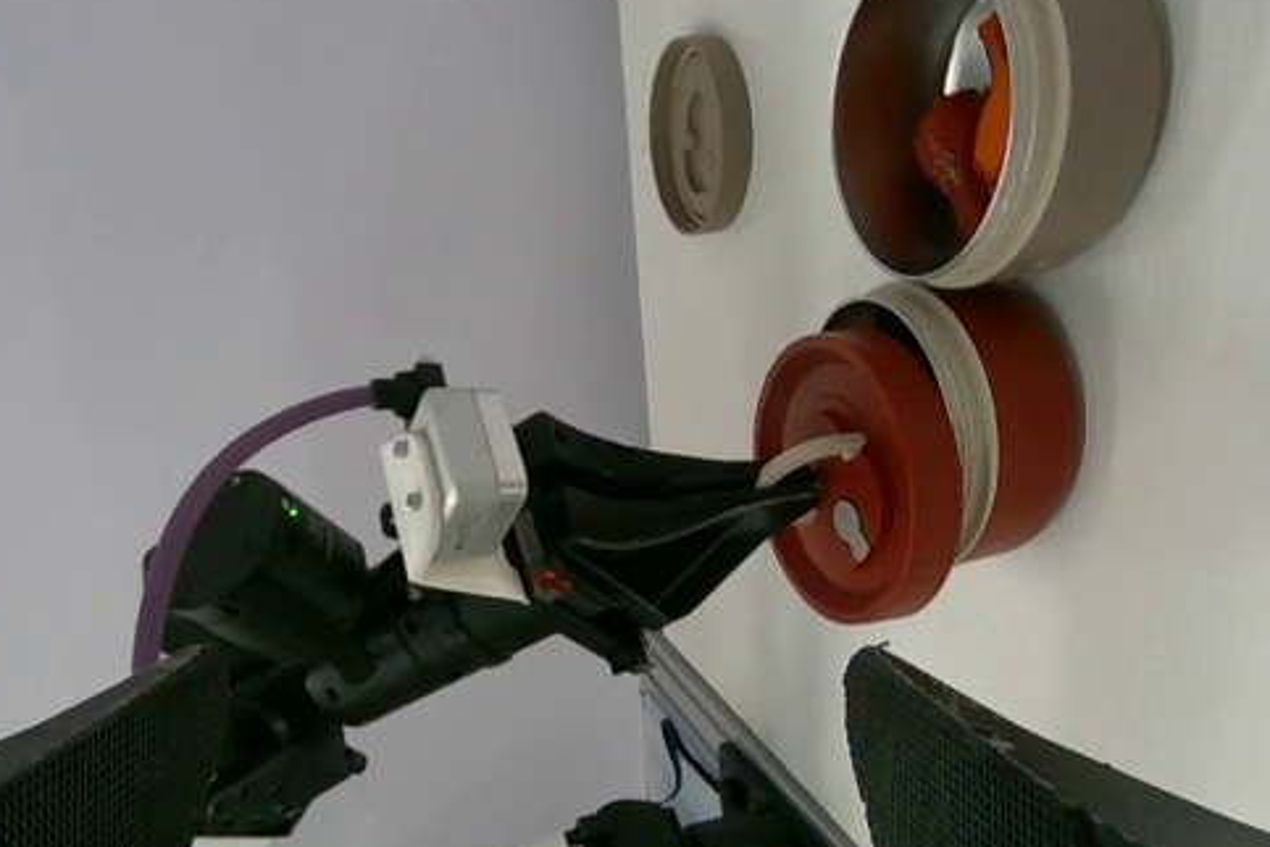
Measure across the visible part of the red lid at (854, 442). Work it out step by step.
Physical size ≈ 10.8 cm
Opposite edges: (833, 334), (888, 615)
Apparent size = √((888 − 833)² + (615 − 334)²) = 286 px
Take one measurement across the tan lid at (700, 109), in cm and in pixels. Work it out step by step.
Physical size ≈ 11.2 cm
Opposite edges: (700, 35), (700, 232)
Apparent size = 232 − 35 = 197 px
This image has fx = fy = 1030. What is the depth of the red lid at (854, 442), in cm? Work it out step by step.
Distance from the camera = focal length × physical size / apparent size = 1030 × 10.8 / 286 = 38.9 cm
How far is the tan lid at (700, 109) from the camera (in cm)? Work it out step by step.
Distance from the camera = focal length × physical size / apparent size = 1030 × 11.2 / 197 = 58.6 cm
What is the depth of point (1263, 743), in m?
0.319
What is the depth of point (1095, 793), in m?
0.092
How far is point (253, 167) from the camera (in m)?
0.766
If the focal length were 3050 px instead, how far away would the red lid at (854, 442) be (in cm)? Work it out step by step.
Distance from the camera = focal length × physical size / apparent size = 3050 × 10.8 / 286 = 115.2 cm
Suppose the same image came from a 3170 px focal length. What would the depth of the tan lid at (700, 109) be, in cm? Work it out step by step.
Distance from the camera = focal length × physical size / apparent size = 3170 × 11.2 / 197 = 180.2 cm
